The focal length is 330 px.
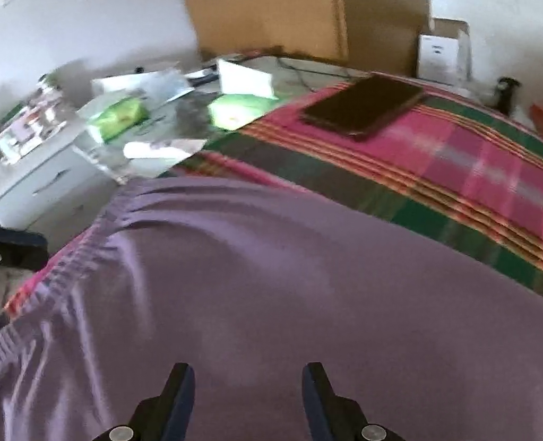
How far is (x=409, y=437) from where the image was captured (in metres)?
0.113

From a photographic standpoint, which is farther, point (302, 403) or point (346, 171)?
point (346, 171)

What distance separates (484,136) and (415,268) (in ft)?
0.710

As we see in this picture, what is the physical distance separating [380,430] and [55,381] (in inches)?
7.34

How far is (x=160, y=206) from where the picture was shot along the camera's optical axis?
24.3cm

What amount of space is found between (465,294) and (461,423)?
0.074m

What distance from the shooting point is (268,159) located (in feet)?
0.928

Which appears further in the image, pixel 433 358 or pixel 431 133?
pixel 431 133

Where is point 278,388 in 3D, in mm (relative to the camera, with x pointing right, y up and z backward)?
(4, -78, -140)

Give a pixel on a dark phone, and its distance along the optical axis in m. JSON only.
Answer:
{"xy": [365, 105], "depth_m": 0.329}

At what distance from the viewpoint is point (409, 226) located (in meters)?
0.212

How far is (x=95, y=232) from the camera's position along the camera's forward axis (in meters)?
0.240

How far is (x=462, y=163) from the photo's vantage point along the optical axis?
0.258 metres

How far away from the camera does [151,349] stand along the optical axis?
0.161 meters

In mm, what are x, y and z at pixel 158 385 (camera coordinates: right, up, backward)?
(-58, -82, -145)

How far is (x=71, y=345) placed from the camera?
0.168 metres

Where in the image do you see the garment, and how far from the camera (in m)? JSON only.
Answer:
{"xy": [333, 320], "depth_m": 0.162}

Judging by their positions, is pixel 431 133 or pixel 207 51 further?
pixel 207 51

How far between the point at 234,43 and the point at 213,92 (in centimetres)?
56.1
